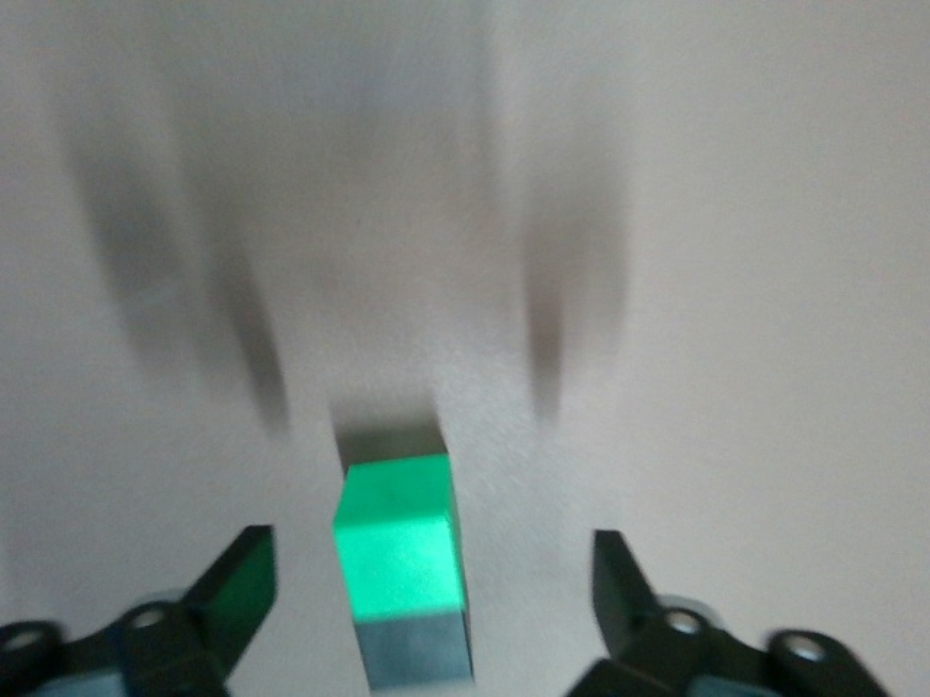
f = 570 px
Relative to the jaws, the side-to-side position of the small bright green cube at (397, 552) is 11 millimeters to the left.
